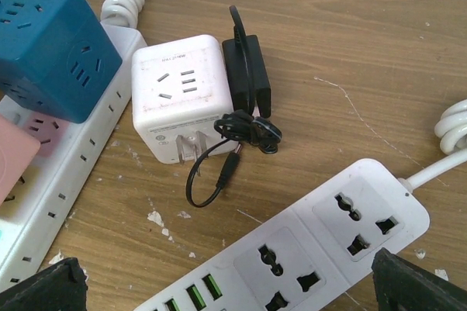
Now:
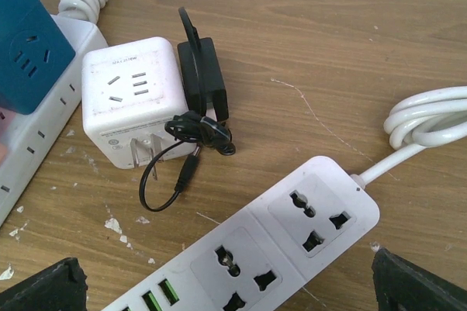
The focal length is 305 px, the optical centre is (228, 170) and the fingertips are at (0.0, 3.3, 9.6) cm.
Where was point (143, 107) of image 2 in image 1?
[191, 105]
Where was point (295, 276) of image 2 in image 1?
[339, 279]
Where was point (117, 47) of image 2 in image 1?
[166, 44]
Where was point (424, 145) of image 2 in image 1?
out of view
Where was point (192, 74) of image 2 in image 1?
[239, 72]
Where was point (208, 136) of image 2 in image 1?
[256, 136]
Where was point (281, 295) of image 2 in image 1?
[325, 297]
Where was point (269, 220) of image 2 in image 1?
[313, 221]
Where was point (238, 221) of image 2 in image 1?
[282, 221]
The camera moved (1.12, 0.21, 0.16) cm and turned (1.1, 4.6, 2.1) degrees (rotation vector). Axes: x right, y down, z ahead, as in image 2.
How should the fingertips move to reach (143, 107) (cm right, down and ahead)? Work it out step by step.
Match in image 1: (191, 105)
Lens distortion: small
Without the rotation = (191, 105) rotated by (-1.1, -4.6, -2.1) degrees = (164, 112)
Disparity in x = 164 - 143 = 21 px
Pixels from centre = 164 - 228 = -64 px
Depth = (focal length * move right - pixels from centre * move ahead) / disparity = (305 * 1.12 - (-64) * 0.16) / 21 = (341.6 - (-10.24)) / 21 = 351.84 / 21 = 16.8 cm
Right of the camera = (x - centre x) * depth / focal length = (143 - 228) * 16.8 / 305 = -4.7 cm
Down from the camera = (y - centre y) * depth / focal length = (107 - 170) * 16.8 / 305 = -3.5 cm
Offset = (right, down, depth) - fingertips = (-4.7, -3.5, 16.8) - (0.0, 3.3, 9.6) = (-4.7, -6.8, 7.2) cm
If I closed now, would that point be between the fingertips? no
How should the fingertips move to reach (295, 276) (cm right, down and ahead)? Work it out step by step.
Match in image 1: (339, 279)
Lens distortion: small
Without the rotation = (339, 279) rotated by (-1.1, -4.6, -2.1) degrees = (317, 279)
Disparity in x = 317 - 295 = 22 px
Pixels from centre = 317 - 228 = 89 px
Depth = (focal length * move right - pixels from centre * move ahead) / disparity = (305 * 1.12 - 89 * 0.16) / 22 = (341.6 - 14.24) / 22 = 327.36 / 22 = 14.9 cm
Right of the camera = (x - centre x) * depth / focal length = (295 - 228) * 14.9 / 305 = 3.3 cm
Down from the camera = (y - centre y) * depth / focal length = (276 - 170) * 14.9 / 305 = 5.2 cm
Offset = (right, down, depth) - fingertips = (3.3, 5.2, 14.9) - (0.0, 3.3, 9.6) = (3.3, 1.9, 5.3) cm
If I closed now, would that point be between the fingertips? no
